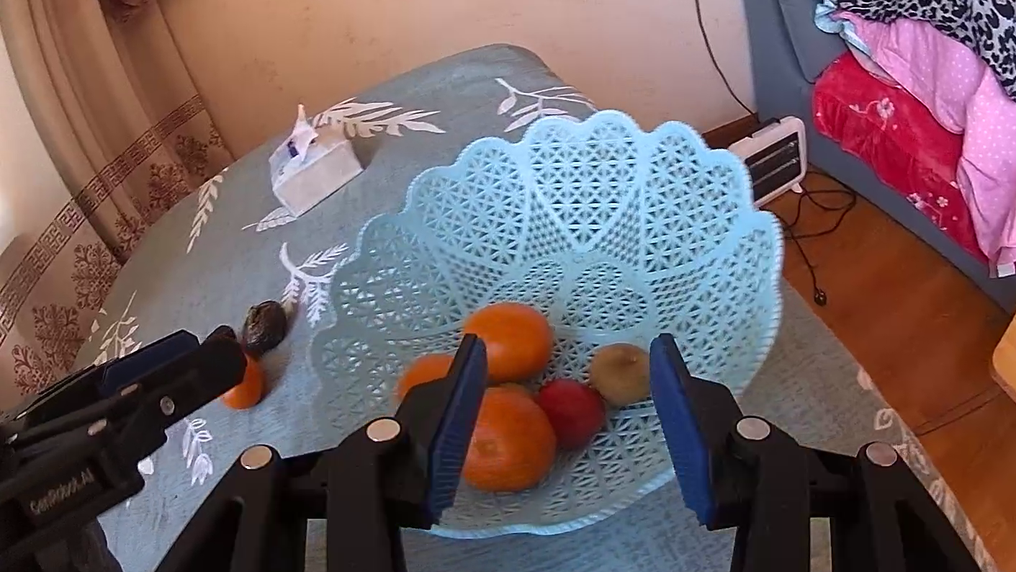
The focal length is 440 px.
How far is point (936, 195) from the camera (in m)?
0.83
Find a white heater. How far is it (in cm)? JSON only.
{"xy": [775, 153], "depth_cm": 119.6}
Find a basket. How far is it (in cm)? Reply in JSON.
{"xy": [569, 138], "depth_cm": 25.2}
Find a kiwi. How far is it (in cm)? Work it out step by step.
Pixel: (620, 374)
Edges: (618, 343), (618, 408)
Span in the image = 408 - 343 = 65 px
Physical span ≈ 2.6 cm
Distance from the camera = focal length × physical span / span in the image = 440 × 2.6 / 65 = 17.6 cm
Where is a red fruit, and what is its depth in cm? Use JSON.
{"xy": [573, 412], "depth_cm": 16.0}
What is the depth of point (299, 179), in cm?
39.0
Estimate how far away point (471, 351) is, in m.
0.11
